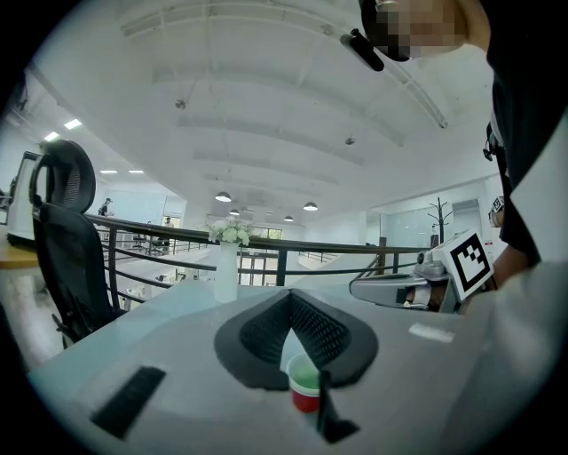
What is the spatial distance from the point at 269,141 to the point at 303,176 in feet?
6.005

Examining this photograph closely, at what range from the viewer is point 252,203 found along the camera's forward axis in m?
6.228

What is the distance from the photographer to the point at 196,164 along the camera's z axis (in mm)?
4047

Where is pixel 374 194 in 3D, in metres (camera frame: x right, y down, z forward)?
(2.787, -1.035, 3.855)

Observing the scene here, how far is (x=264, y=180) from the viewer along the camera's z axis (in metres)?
5.237

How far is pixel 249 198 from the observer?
6027mm

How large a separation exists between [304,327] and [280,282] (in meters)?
0.911

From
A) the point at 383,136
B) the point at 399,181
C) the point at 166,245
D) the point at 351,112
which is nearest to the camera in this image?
the point at 351,112

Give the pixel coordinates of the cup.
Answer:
[303,385]

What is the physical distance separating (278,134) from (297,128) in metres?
0.545

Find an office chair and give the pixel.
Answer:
(61, 239)

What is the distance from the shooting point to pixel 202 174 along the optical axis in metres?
4.638

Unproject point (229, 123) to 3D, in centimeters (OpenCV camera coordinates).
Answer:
(-146.1, -255.9, 273.0)

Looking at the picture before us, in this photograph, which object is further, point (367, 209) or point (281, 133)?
point (367, 209)

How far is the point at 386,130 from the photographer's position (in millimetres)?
2268

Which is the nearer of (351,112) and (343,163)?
(351,112)

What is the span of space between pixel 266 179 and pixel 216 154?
2069mm

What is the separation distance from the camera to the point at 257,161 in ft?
14.063

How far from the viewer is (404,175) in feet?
9.309
